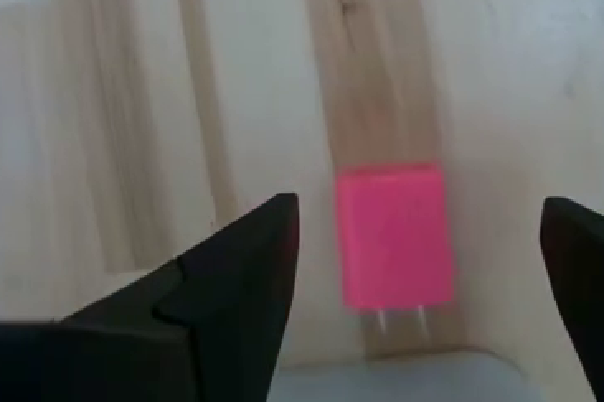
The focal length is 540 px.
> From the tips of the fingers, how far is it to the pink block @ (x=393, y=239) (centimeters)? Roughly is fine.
5
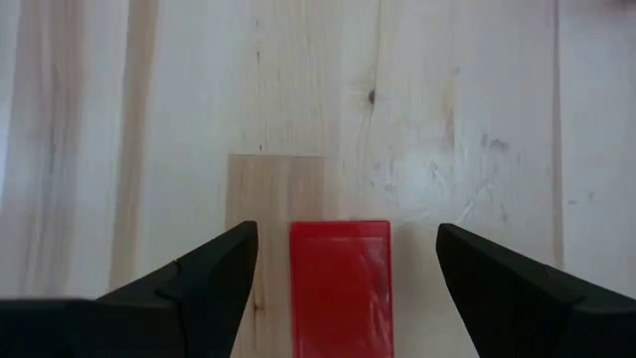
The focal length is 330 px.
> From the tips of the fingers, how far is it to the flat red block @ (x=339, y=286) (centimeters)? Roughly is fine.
2
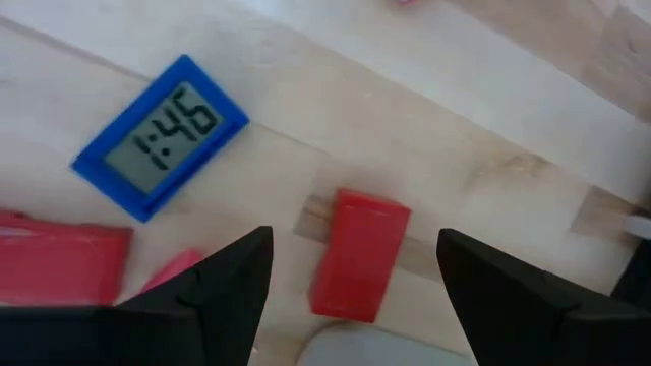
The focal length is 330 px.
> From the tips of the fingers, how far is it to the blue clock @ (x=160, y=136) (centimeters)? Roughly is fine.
9
